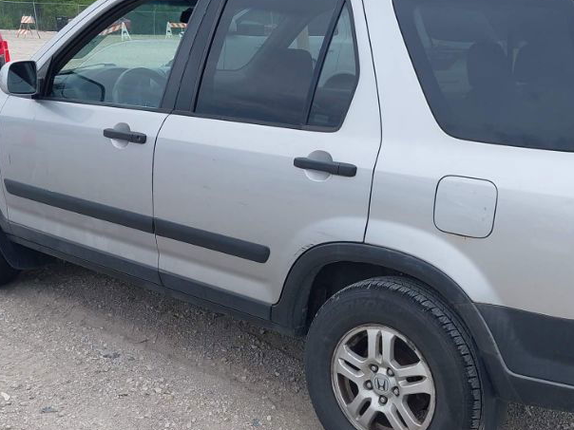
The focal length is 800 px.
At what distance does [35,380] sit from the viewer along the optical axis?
3.83 meters

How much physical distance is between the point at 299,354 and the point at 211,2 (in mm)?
1776

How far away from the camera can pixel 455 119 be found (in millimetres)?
2717

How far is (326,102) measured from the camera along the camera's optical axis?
10.1ft

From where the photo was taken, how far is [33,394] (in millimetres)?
3691

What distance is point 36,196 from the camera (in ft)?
13.8

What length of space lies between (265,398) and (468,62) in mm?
1815

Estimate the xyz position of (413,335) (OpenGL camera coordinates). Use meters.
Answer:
(0.45, -0.42, -2.79)

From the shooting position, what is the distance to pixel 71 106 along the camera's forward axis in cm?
400

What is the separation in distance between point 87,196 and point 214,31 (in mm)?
1025

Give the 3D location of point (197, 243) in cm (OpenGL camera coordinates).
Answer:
(-38, -12, -349)

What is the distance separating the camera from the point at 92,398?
3670mm

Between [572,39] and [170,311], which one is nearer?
[572,39]

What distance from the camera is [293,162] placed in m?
3.06

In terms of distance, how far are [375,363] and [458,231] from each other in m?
0.64

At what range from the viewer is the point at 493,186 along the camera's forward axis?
254 cm

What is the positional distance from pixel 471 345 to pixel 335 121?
0.97 m

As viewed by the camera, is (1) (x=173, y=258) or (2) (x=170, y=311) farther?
(2) (x=170, y=311)

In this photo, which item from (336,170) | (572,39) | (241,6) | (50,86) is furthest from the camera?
(50,86)

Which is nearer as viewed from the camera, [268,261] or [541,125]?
[541,125]

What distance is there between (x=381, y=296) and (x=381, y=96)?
723 mm

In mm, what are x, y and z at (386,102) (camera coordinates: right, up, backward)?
(357, 405, -2880)

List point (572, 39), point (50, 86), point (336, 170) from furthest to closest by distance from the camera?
1. point (50, 86)
2. point (336, 170)
3. point (572, 39)
